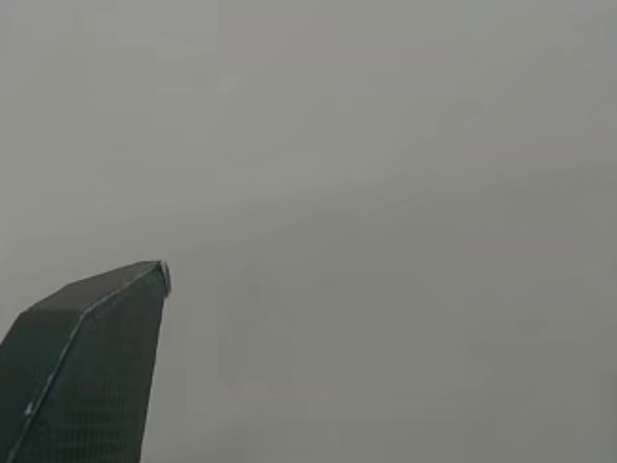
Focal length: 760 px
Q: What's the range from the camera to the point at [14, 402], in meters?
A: 0.063 m
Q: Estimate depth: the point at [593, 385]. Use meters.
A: 0.098 m
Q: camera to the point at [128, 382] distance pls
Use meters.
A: 0.084 m
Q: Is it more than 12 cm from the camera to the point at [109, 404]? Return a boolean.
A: False
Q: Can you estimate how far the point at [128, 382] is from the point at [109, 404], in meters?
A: 0.007 m
